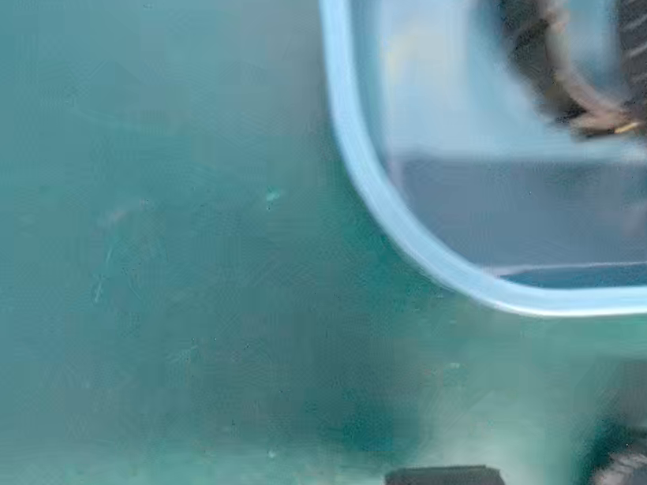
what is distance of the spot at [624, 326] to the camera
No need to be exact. 17 cm
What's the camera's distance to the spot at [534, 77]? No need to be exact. 15 cm
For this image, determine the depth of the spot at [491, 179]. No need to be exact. 17 cm
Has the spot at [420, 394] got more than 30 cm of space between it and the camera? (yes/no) No
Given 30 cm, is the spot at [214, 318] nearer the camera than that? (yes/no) Yes
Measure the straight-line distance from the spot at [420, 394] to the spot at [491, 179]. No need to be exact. 7 cm
